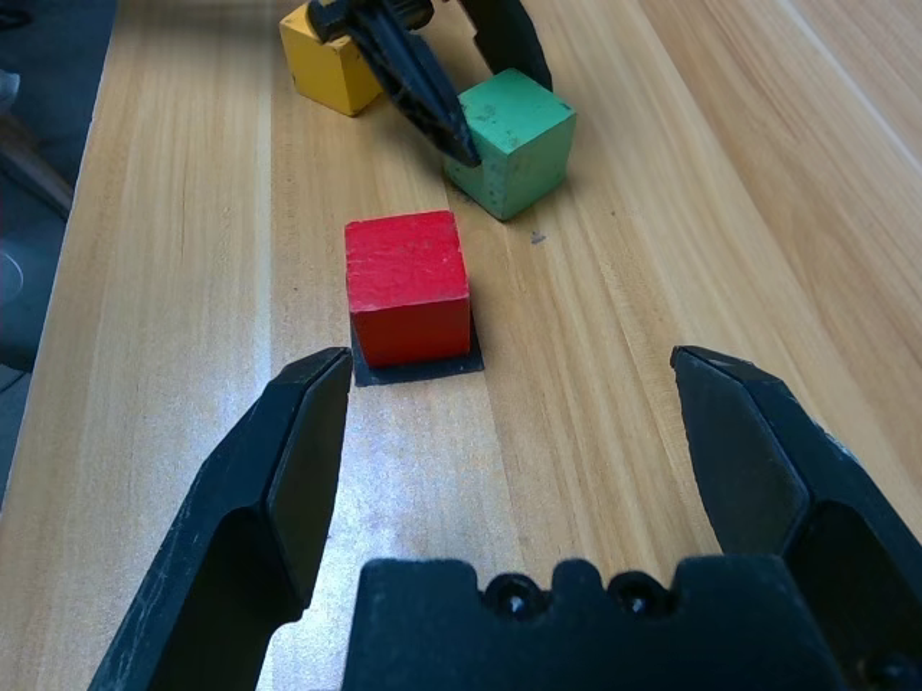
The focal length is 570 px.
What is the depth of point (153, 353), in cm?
21.5
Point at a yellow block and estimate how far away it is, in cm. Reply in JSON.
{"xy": [332, 72], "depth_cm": 26.2}
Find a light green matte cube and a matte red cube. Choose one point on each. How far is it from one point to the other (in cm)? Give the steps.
Light green matte cube: at (520, 123), depth ≈ 21.9 cm
Matte red cube: at (408, 287), depth ≈ 18.2 cm
Gap in the image plane ≈ 7.9 cm
Depth gap = 21.9 − 18.2 = 3.7 cm
Total distance = √(gap in the image plane² + depth gap²) = √(7.9² + 3.7²) = 8.7 cm
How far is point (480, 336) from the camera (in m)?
0.216
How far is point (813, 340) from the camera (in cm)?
21.4
